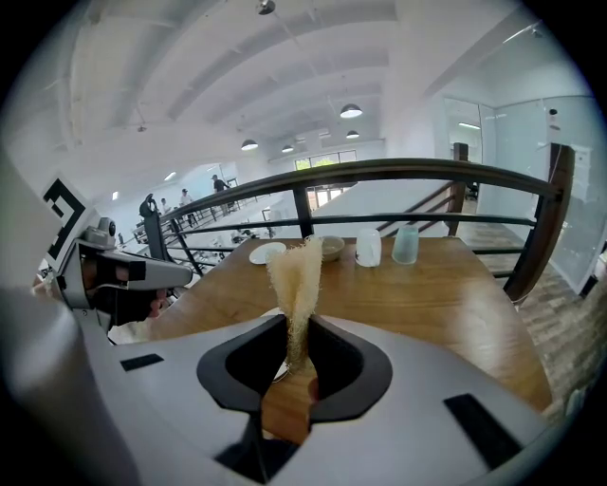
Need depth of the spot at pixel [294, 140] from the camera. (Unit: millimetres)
4456 millimetres
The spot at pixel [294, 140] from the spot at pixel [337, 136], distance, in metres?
1.492 metres
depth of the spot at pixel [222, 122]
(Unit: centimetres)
316.5 centimetres
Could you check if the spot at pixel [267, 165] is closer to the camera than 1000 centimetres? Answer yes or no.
yes
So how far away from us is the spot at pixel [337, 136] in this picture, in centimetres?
408.9 centimetres
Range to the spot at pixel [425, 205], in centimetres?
156.3 centimetres
